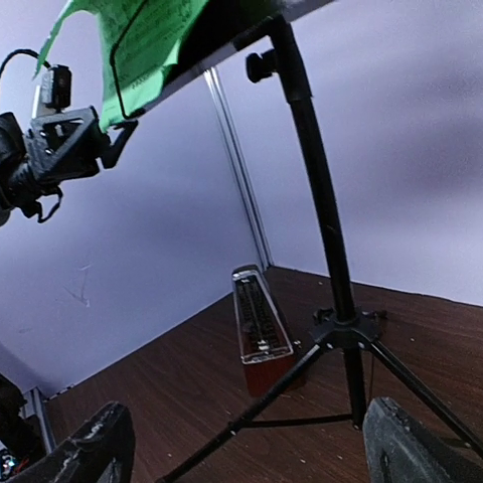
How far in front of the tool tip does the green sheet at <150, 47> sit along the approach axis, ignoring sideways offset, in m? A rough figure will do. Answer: Around 0.26 m
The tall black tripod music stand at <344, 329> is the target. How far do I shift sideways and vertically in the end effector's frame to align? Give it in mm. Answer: 93 mm to the right; 111 mm down
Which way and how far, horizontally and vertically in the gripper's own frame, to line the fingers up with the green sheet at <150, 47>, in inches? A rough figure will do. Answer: 3 in to the left; 6 in up
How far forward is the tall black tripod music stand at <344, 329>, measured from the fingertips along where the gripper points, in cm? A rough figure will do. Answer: Around 18 cm
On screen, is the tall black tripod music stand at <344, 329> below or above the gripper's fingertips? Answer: Above
